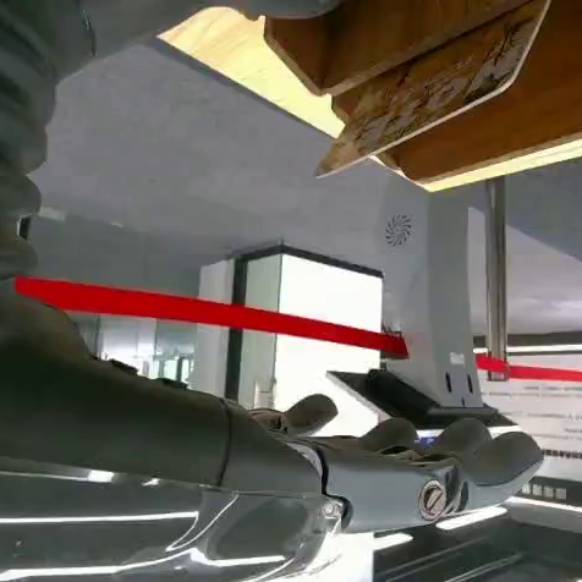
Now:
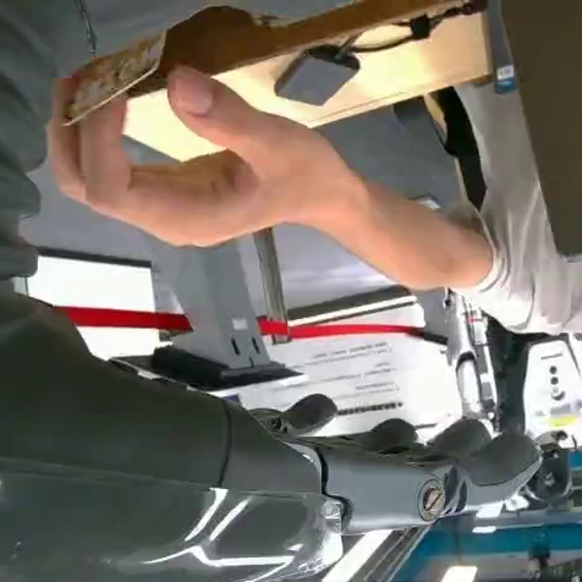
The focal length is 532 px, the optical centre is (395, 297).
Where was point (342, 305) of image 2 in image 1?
[567, 339]
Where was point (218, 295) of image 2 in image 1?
[439, 324]
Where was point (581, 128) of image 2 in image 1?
out of view
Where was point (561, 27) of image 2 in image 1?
out of view
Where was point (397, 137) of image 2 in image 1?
out of view
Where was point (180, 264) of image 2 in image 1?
[409, 281]
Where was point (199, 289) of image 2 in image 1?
[422, 315]
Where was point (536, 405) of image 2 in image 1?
out of view
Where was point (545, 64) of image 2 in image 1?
out of view
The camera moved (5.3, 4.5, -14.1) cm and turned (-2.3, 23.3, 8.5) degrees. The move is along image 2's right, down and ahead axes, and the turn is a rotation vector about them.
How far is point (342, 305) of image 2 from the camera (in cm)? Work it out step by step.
Match in image 1: (567, 339)
Lens distortion: small
Without the rotation = (567, 339) rotated by (2.3, -23.3, -8.5) degrees = (348, 307)
Disparity in x = 348 − 342 = 6 px, too small to triangulate
Depth by eye ≈ 746.1 cm
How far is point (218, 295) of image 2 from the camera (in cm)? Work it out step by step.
Match in image 1: (439, 324)
Lens distortion: small
Without the rotation = (439, 324) rotated by (2.3, -23.3, -8.5) degrees = (219, 313)
Disparity in y = 313 − 295 = 18 px
Pixels from centre = 313 − 297 = 16 px
Depth = (focal length × move down − pixels from centre × move ahead) / disparity = (532 × 4.5 − 16 × (-14.1)) / 18 = (2394 − (-225.6)) / 18 = 2619.6 / 18 = 145.5 cm
